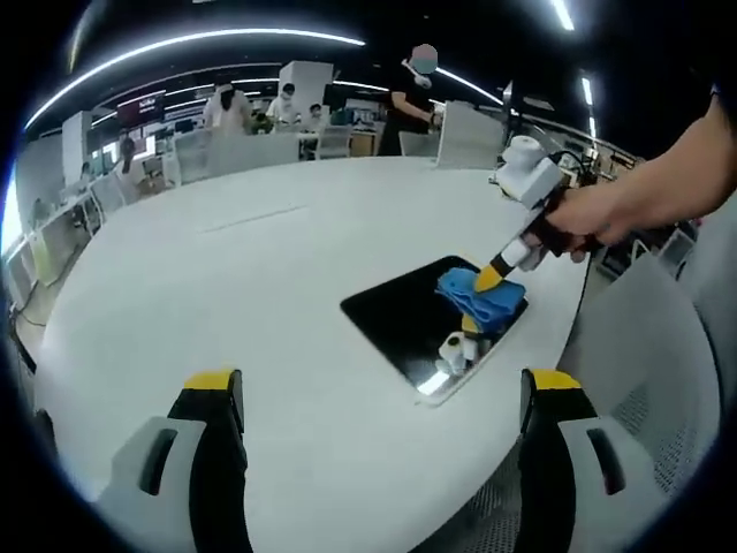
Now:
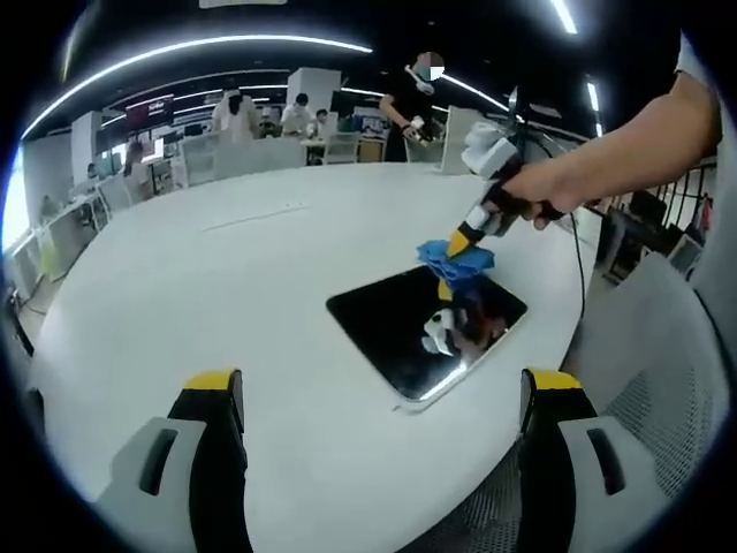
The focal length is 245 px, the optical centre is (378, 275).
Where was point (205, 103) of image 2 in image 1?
[196, 98]
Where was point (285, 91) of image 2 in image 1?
[276, 84]
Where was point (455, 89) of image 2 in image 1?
[447, 81]
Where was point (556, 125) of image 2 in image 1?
[548, 117]
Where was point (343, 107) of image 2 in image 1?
[335, 100]
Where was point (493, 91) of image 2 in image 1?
[487, 84]
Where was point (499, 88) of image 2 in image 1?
[493, 81]
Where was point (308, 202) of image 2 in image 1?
[307, 200]
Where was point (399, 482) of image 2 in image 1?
[422, 471]
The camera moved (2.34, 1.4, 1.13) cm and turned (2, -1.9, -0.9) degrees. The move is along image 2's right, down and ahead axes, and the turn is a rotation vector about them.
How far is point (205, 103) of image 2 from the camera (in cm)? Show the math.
Same point in image 1: (196, 98)
Lens distortion: too large to triangulate
Estimated depth ≈ 277.8 cm
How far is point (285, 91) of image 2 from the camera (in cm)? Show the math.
Same point in image 1: (276, 84)
Lens distortion: too large to triangulate
Estimated depth ≈ 346.1 cm
